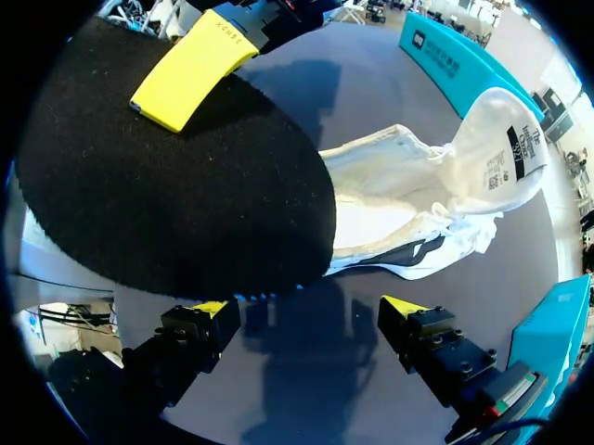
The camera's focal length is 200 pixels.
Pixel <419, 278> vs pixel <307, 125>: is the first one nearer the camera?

yes

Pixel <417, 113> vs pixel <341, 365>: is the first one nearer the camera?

no

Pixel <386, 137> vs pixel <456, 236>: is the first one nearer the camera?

yes

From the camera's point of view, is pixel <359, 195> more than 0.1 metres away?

yes

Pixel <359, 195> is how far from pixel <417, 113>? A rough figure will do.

around 0.22 metres

